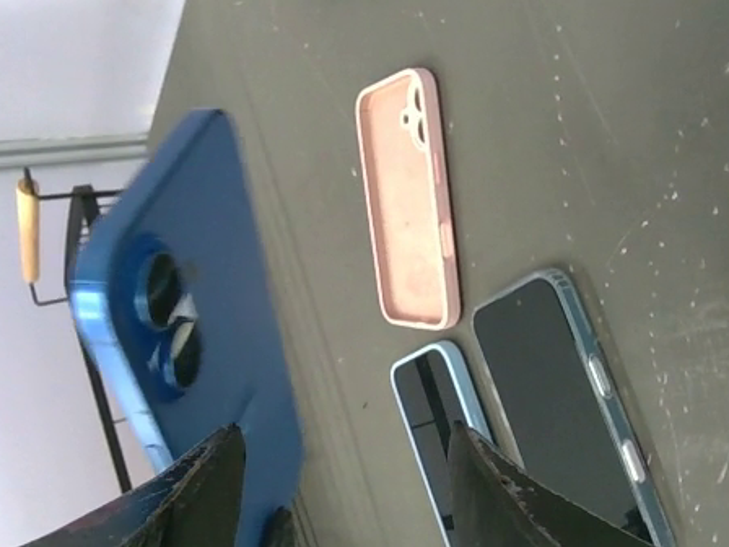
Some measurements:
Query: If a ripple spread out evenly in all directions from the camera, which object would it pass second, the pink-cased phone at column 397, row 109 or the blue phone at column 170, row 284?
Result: the pink-cased phone
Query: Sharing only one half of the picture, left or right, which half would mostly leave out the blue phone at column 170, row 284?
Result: right
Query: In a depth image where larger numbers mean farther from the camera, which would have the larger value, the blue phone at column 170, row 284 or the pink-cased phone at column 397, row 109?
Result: the pink-cased phone
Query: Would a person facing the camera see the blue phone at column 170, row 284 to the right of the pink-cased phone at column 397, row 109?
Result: yes
